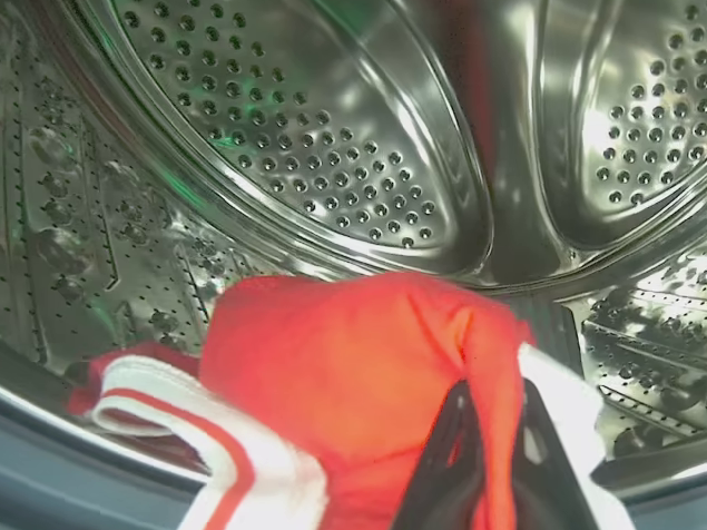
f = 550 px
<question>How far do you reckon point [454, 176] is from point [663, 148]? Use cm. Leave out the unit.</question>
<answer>15.7</answer>
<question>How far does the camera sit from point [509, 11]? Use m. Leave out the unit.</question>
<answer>0.349</answer>
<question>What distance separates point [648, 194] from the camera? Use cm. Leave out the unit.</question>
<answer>39.0</answer>
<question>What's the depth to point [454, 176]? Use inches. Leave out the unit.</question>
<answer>16.6</answer>
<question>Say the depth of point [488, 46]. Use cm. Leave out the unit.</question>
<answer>36.4</answer>
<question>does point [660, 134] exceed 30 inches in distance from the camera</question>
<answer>No.</answer>
